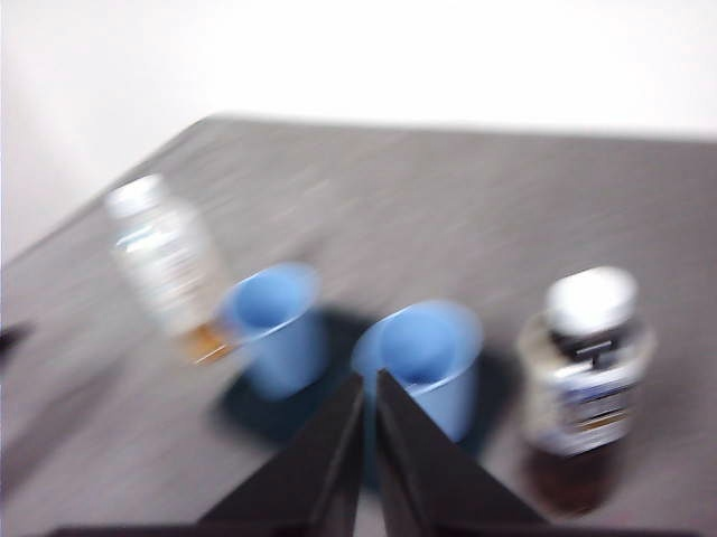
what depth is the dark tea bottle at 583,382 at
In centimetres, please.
I'd say 27.6 centimetres.
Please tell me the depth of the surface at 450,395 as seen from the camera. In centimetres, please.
Around 37.6 centimetres.
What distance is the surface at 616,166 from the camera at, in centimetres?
The camera is 66.2 centimetres from the surface at 616,166.
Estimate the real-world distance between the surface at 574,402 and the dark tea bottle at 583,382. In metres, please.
It comes to 0.019 metres.
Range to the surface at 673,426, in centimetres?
I'd estimate 41.1 centimetres.
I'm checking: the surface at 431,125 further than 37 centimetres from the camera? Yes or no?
yes
